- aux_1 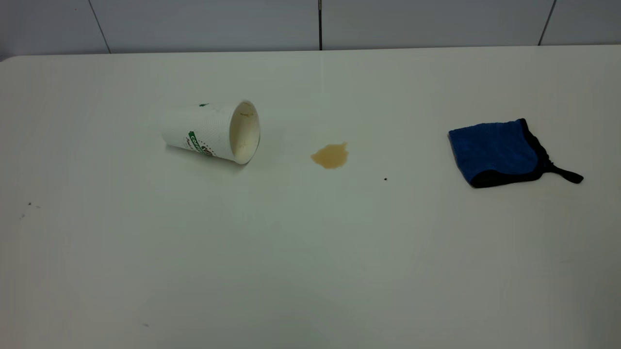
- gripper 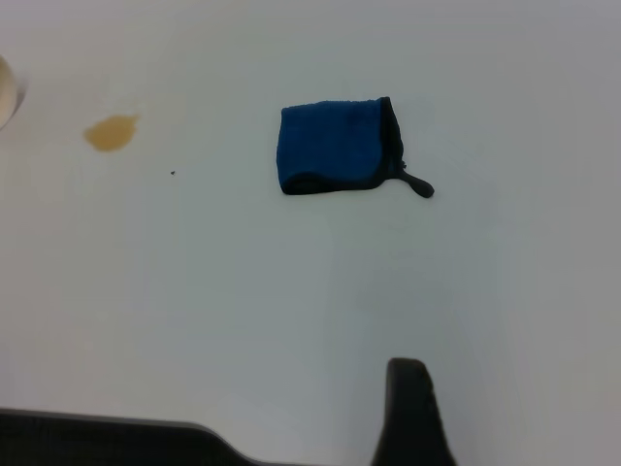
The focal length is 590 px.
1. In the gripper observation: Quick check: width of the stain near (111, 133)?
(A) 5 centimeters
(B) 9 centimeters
A
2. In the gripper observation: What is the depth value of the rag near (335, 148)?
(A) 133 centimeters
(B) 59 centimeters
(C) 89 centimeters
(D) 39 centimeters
B
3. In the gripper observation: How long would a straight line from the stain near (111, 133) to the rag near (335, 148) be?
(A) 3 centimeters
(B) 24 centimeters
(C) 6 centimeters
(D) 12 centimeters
B
